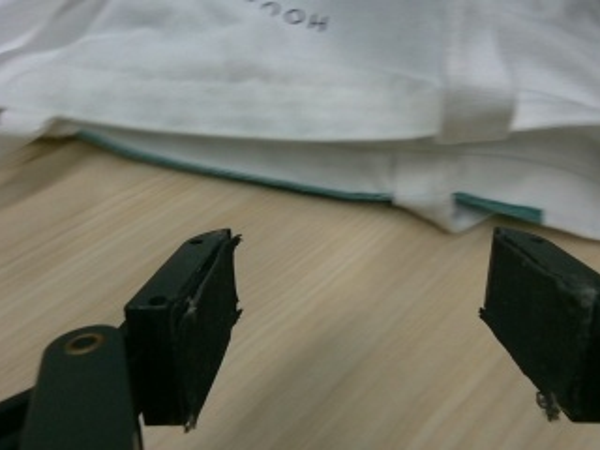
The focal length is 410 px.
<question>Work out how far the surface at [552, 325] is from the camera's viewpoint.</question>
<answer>7.2 centimeters</answer>
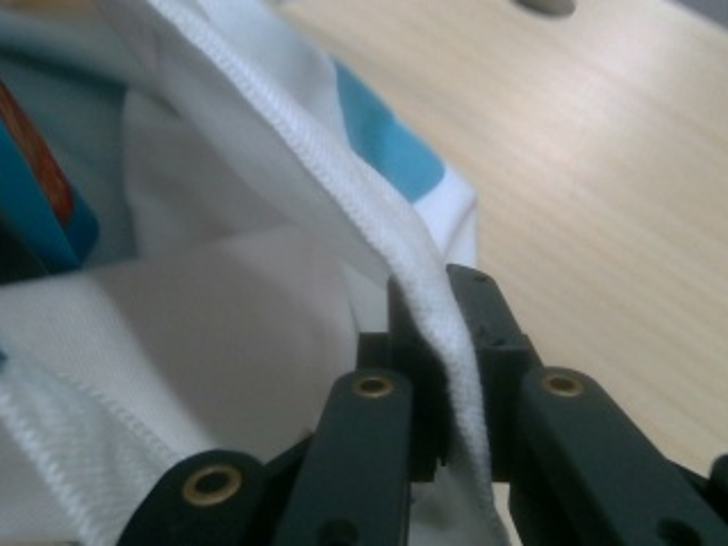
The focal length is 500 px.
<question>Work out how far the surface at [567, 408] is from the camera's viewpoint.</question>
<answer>6.5 centimeters</answer>
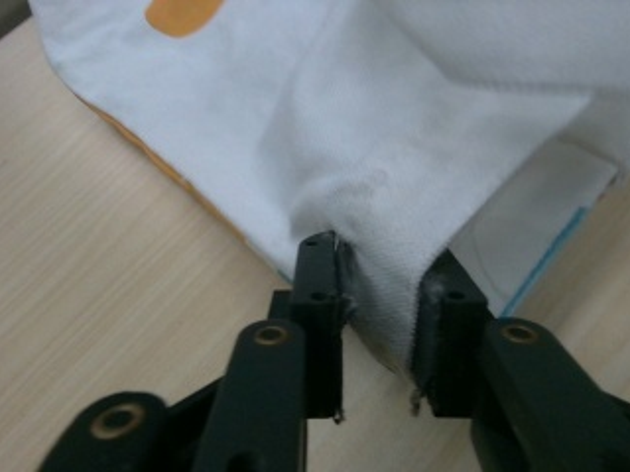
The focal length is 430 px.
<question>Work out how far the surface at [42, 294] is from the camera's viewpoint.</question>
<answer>21.1 centimeters</answer>
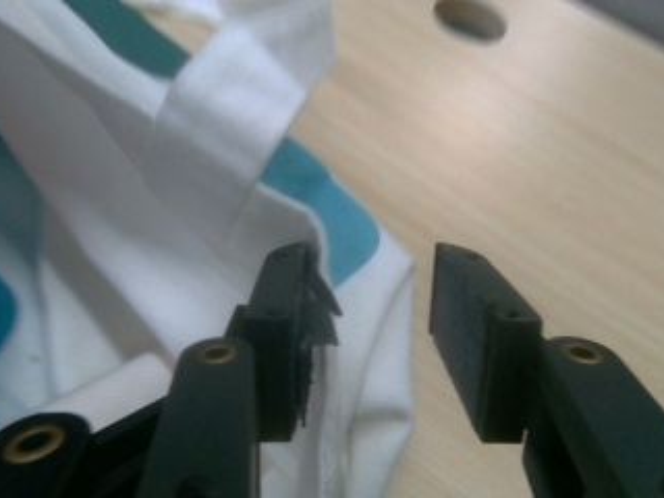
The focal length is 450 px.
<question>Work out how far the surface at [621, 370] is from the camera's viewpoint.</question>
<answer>6.4 centimeters</answer>
